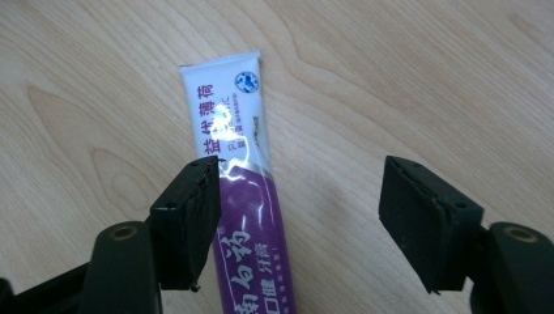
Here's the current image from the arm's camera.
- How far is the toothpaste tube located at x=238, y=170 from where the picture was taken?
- 5.3 inches
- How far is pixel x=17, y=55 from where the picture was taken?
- 6.6 inches
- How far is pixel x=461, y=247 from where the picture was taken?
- 2.7 inches
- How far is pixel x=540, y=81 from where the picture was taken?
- 6.3 inches
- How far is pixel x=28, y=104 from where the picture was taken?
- 6.4 inches
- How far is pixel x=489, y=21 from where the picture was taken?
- 6.6 inches
